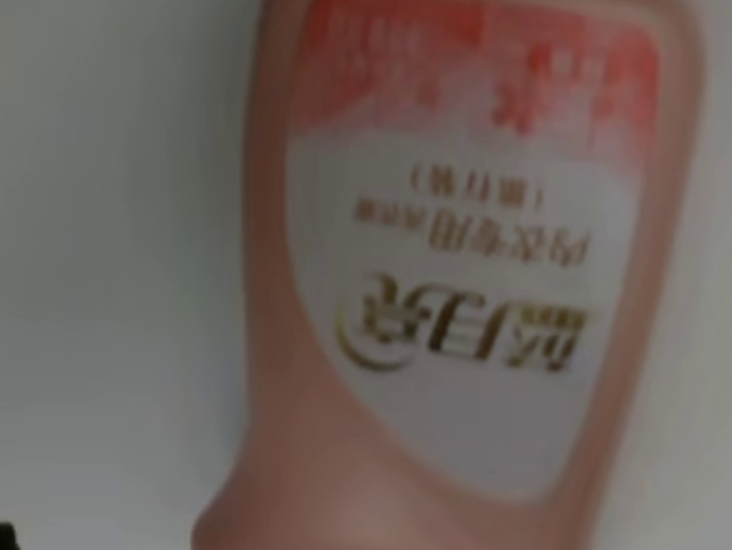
Compute the depth of pixel (263, 483) in camera coordinates. Report lengths in cm.
=> 16.2 centimetres
Camera-to-pixel (572, 189) range, in cm?
=> 14.6 centimetres
i need the depth for pixel (148, 219)
Report lengths in cm.
=> 18.7 centimetres
Checking: how far is pixel (572, 189) from pixel (148, 219), in cm?
=> 6.7 centimetres
If I drew a straight line from pixel (401, 421) to pixel (330, 14), how long would it be, in cm?
=> 4.7 centimetres
How far back from the lens is pixel (557, 105), in cm?
=> 14.4 centimetres
What's the distance from my viewpoint to pixel (401, 421), in cm?
=> 15.3 centimetres
